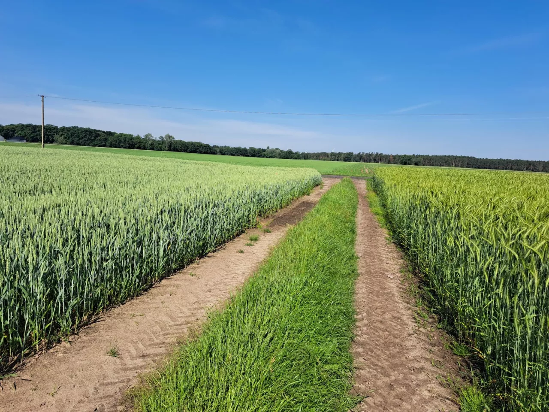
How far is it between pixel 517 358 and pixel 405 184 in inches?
343

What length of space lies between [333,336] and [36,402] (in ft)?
9.90

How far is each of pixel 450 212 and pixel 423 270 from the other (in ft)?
4.23

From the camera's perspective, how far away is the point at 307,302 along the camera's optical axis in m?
3.64

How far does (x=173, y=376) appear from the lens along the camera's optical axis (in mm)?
2391

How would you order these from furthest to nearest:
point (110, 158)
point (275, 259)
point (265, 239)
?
point (110, 158) → point (265, 239) → point (275, 259)

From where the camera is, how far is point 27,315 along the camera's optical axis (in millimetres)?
2793

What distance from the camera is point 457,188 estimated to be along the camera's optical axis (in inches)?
316

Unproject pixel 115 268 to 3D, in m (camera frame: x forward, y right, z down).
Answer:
(4.07, -2.45, 0.96)

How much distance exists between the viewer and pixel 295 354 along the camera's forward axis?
2715 millimetres

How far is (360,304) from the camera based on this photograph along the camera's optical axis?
4.45 m

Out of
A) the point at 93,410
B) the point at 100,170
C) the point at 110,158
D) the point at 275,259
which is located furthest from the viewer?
the point at 110,158

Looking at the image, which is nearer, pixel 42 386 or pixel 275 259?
pixel 42 386

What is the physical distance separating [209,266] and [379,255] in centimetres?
444

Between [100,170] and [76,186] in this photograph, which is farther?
[100,170]

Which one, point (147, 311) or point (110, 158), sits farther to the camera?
point (110, 158)

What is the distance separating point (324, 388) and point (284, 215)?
31.4 feet

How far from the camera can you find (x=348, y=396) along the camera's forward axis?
8.50 feet

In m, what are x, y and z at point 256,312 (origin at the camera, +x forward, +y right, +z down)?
(3.21, -0.22, 1.29)

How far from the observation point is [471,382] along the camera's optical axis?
114 inches

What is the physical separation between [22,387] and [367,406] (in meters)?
3.28

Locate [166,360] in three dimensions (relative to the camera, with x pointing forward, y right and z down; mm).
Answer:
(2959, -1208, 1726)

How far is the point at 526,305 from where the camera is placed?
2684mm
